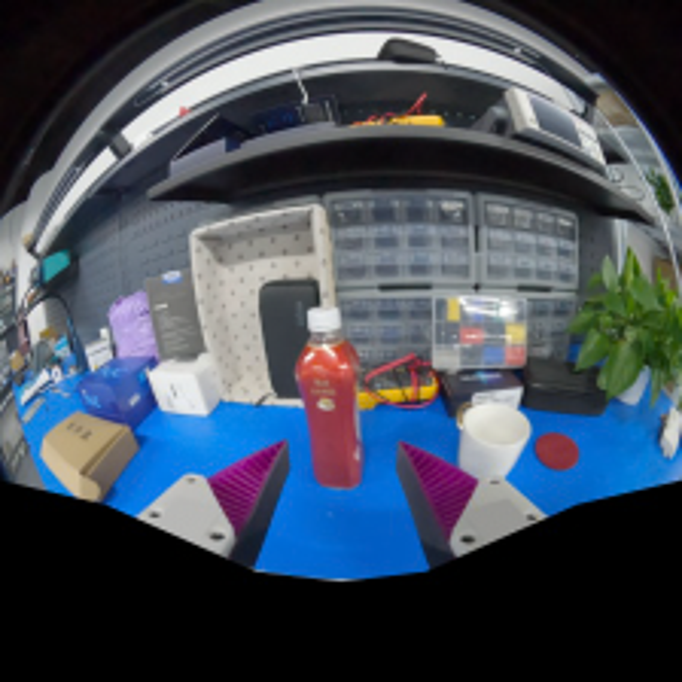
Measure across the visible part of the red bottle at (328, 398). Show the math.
True size ≈ 5.4 cm
Opposite edges: (303, 399), (355, 397)
Apparent size = √((355 - 303)² + (399 - 397)²) = 52 px
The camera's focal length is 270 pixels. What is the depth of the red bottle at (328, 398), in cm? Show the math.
Distance = focal length · true size / apparent size = 270 · 5.4 / 52 = 28.0 cm
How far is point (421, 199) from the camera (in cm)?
43.3
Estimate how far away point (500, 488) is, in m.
0.073
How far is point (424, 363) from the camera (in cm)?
53.8
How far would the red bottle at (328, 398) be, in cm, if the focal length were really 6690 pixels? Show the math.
Distance = focal length · true size / apparent size = 6690 · 5.4 / 52 = 694.7 cm
